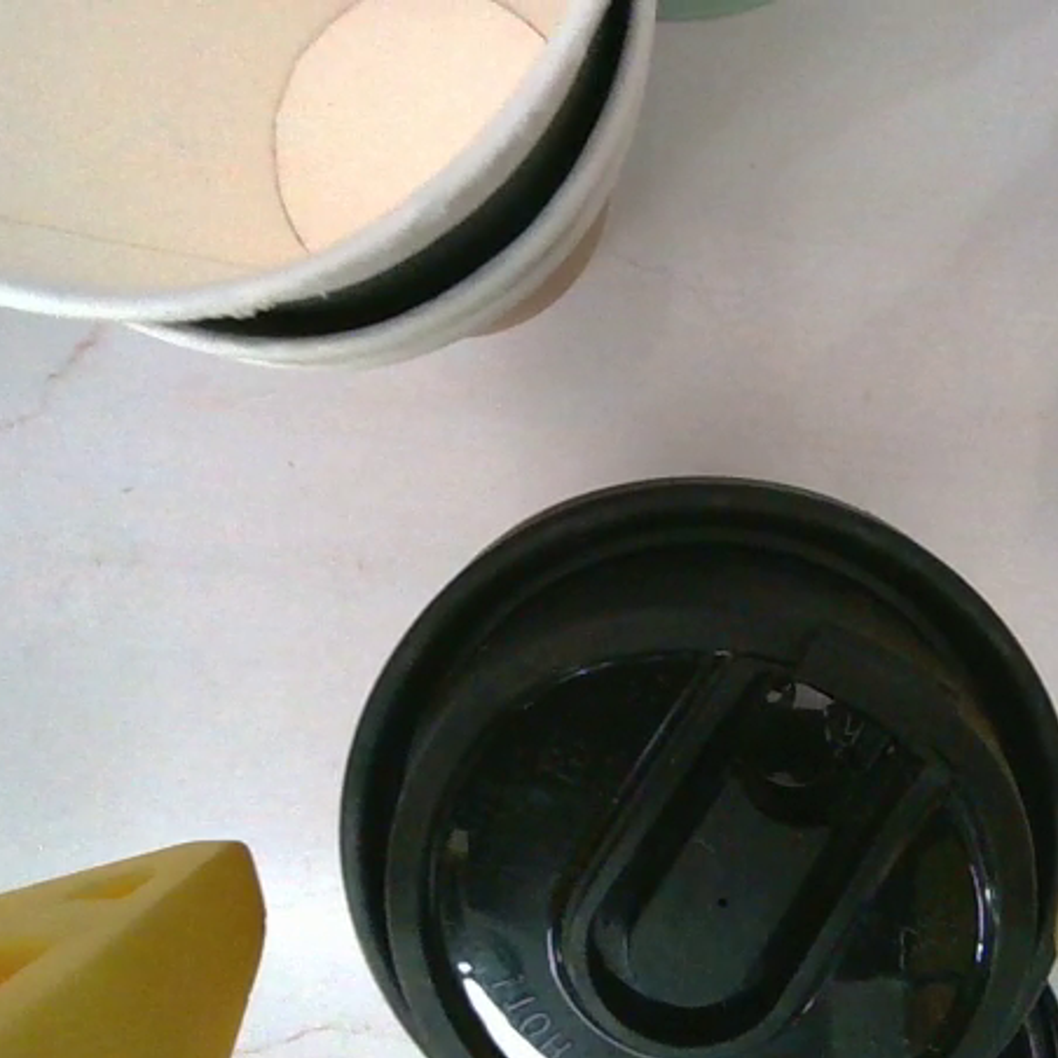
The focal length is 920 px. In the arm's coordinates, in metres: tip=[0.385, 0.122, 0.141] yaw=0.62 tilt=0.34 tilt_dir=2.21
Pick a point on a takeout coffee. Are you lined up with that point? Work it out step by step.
Takeout coffee: pixel (715, 820)
Spot straight below the gripper: (664, 888)
Offset right in the picture ≈ 0.005 m
Offset up in the picture ≈ 0.007 m
Picture right, in the arm's axes = (cos(yaw), sin(yaw)) = (cos(0.62), sin(0.62)) = (0.814, 0.581)
Picture up, in the arm's axes = (-sin(yaw), cos(yaw)) = (-0.581, 0.814)
Move = offset right × picture right + offset up × picture up = 0.005 × (0.814, 0.581) + 0.007 × (-0.581, 0.814) = (0.000, 0.009) m
Goal = tip + move = (0.385, 0.122) + (0.000, 0.009) = (0.385, 0.131) m
Length of the move = √(0.000² + 0.009²) = 0.009 m
Lined up (within 0.02 m)? 0.009 < 0.02, so yes
